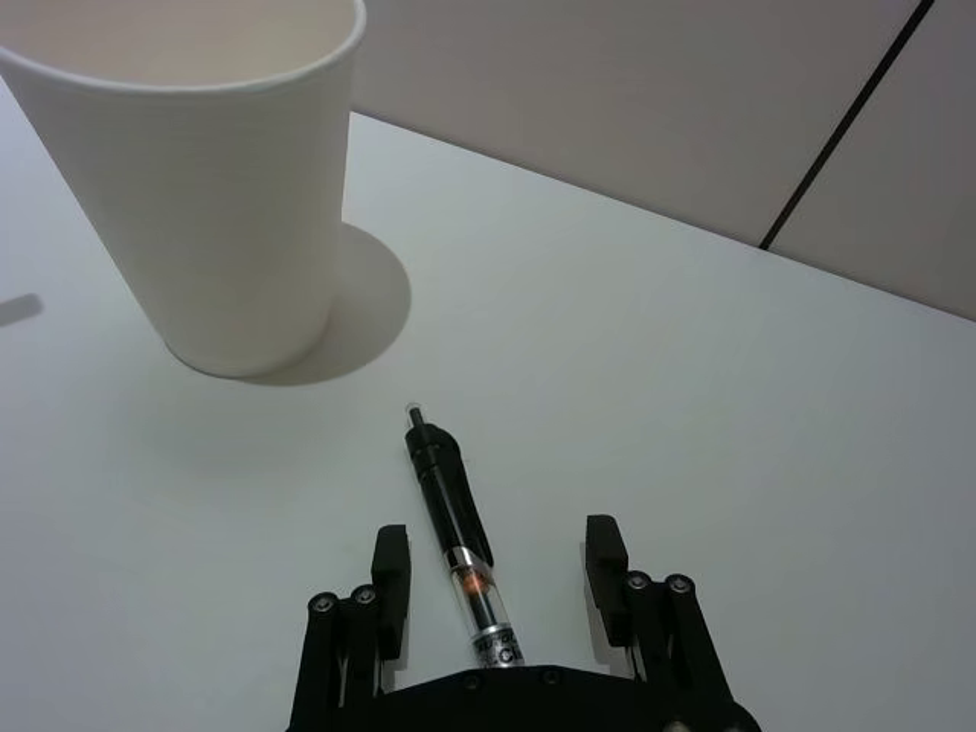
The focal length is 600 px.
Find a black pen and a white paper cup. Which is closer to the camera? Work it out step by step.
Black pen: pixel (435, 453), depth ≈ 19.1 cm
White paper cup: pixel (191, 118), depth ≈ 12.6 cm
Compare the depths: 12.6 < 19.1
Closer to the camera: white paper cup
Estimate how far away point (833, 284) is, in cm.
27.5
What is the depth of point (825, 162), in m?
0.266
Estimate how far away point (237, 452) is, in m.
0.195
